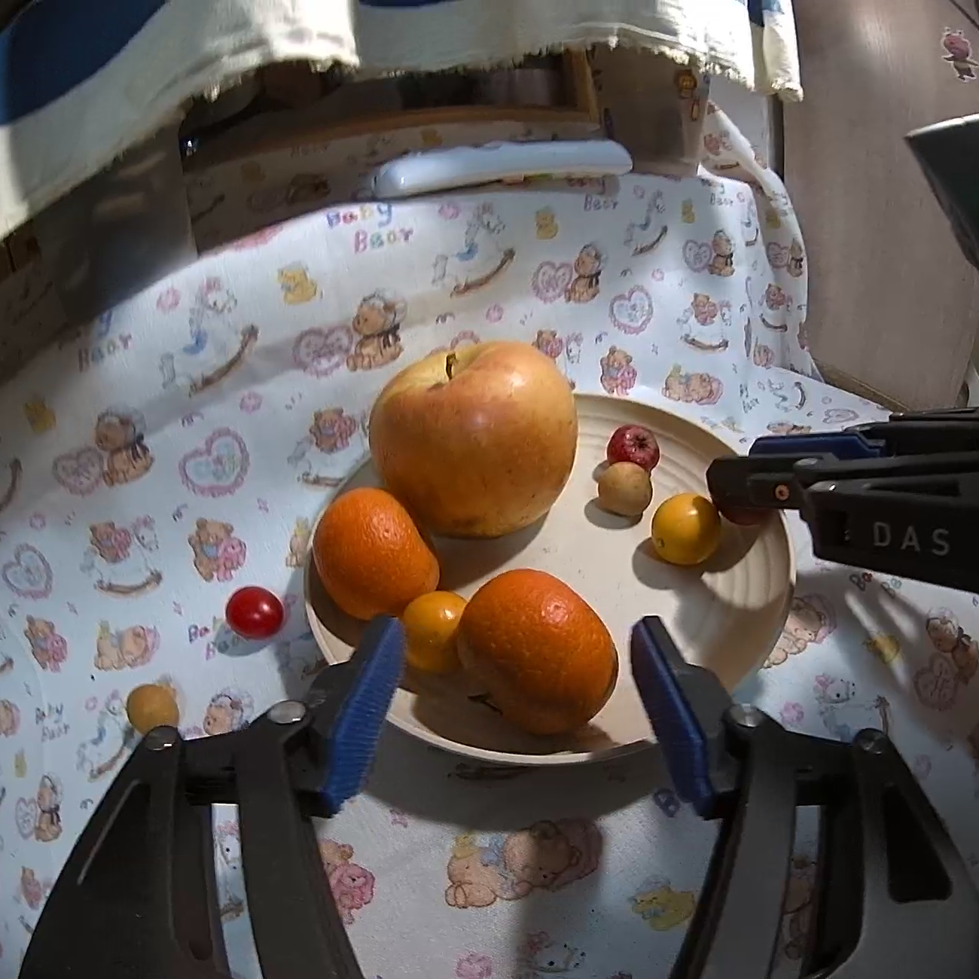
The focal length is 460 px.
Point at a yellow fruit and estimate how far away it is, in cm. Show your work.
Pixel: (431, 629)
Edge pixels: (426, 675), (436, 591)
Apparent size = √((436 - 426)² + (675 - 591)²) = 85 px
True size ≈ 2.8 cm
Depth = focal length · true size / apparent size = 460 · 2.8 / 85 = 15.2 cm
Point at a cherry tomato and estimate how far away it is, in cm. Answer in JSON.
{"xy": [254, 612], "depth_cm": 16.4}
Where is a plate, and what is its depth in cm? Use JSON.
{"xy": [757, 618], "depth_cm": 14.1}
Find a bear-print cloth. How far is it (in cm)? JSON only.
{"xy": [160, 468], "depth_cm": 16.4}
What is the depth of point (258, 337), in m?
0.16
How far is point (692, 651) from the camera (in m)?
0.15
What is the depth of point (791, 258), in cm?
30.3
